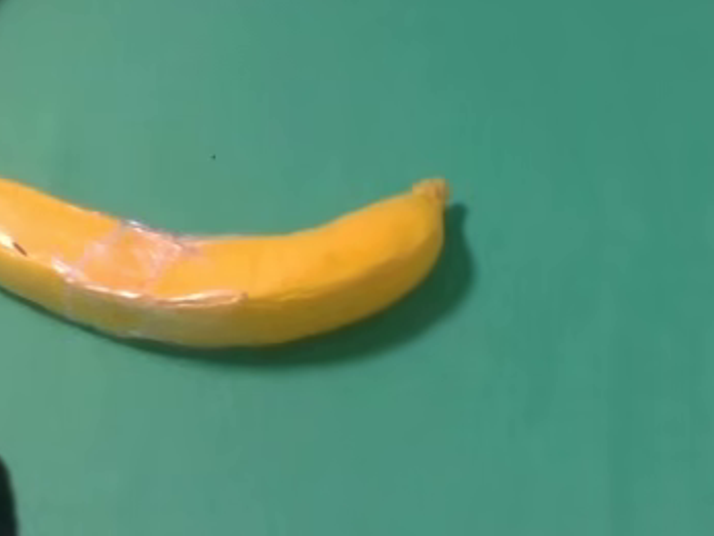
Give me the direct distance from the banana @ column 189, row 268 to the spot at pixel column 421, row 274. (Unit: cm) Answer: About 7.6 cm.
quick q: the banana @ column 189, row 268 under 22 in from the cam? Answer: Yes.
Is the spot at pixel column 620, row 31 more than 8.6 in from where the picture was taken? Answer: Yes.
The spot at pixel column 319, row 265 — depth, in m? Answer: About 0.406 m.
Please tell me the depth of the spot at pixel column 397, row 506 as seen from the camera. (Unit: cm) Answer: About 38.7 cm.
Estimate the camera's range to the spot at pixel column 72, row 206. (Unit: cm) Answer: About 44.2 cm.
